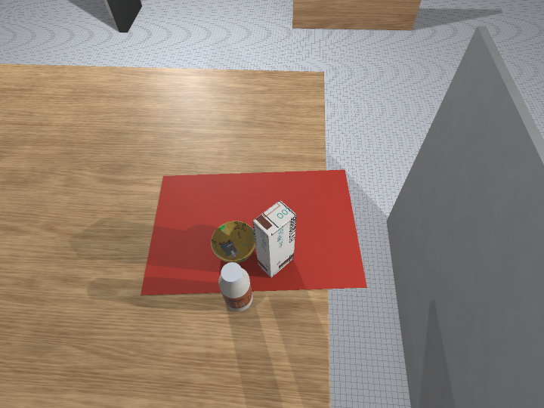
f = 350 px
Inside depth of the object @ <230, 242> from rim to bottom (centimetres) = 3
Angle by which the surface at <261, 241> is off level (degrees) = 90
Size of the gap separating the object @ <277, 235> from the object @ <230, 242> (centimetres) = 1
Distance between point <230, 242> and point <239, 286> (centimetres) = 15
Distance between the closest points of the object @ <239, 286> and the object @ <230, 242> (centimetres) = 3
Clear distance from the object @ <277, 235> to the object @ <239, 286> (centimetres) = 4
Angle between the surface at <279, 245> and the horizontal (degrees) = 90
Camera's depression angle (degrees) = 55
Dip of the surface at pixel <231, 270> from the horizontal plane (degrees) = 0
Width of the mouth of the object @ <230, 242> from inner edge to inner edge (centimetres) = 8
